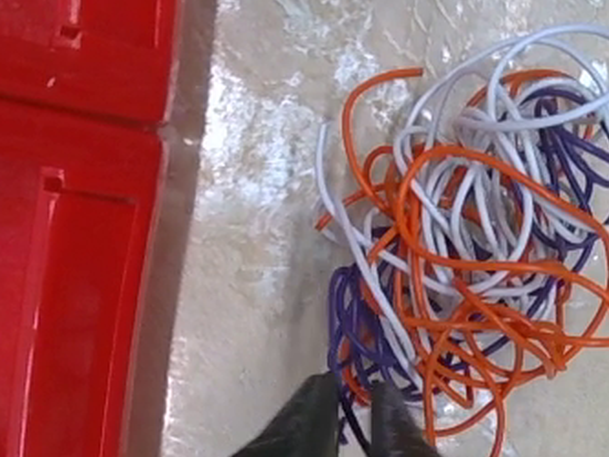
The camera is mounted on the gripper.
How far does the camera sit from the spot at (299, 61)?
approximately 19.4 cm
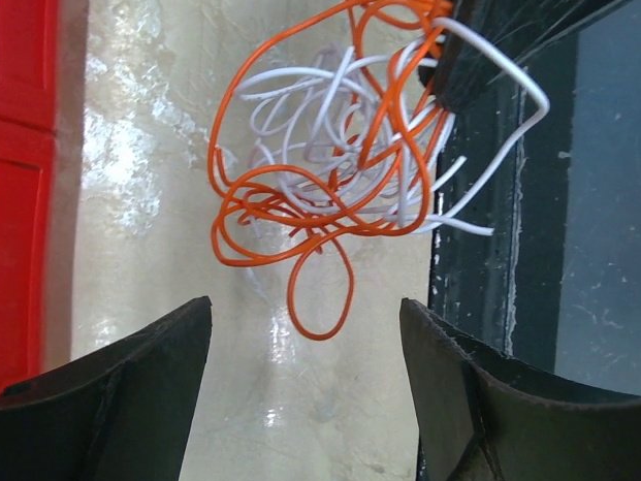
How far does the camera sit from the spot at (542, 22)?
approximately 10.4 cm
